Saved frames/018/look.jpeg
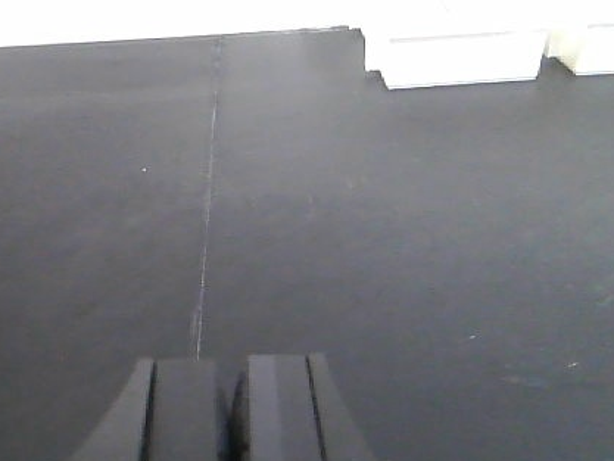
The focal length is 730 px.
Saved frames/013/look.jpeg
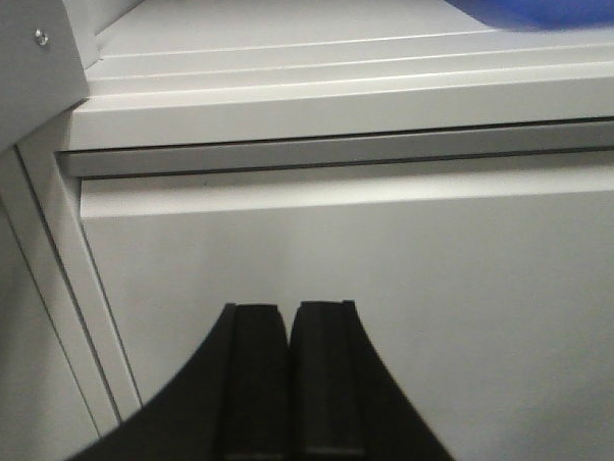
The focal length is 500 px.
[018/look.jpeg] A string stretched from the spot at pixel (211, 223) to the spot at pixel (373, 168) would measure 0.13 m.
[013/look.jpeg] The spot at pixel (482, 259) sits 0.33 m from the camera.
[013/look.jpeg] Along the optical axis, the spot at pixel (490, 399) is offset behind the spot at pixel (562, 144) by 0.12 m.
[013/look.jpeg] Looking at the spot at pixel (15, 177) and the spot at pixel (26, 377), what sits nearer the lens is the spot at pixel (15, 177).
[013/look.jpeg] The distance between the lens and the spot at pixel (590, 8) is 0.31 m.
